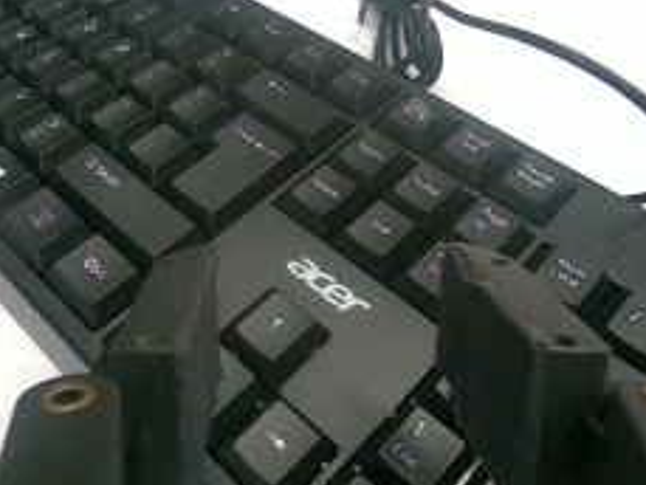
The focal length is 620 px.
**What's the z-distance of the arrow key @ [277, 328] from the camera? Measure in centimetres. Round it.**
Estimated at 14 cm.

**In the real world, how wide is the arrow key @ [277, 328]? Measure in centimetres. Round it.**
Looks like 2 cm.

